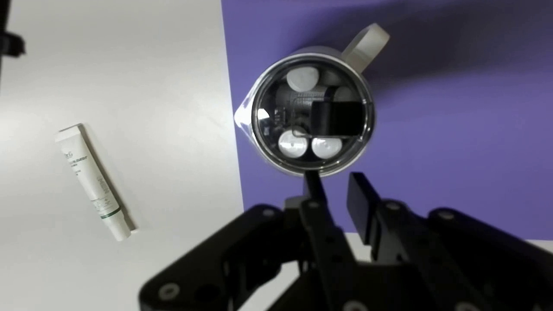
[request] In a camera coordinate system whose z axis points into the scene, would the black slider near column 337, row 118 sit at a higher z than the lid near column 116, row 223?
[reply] no
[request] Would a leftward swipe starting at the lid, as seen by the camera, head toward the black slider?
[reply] no
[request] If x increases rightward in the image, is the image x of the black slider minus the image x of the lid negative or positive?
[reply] positive
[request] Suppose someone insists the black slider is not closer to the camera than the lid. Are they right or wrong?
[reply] wrong
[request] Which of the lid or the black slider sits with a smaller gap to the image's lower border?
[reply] the lid
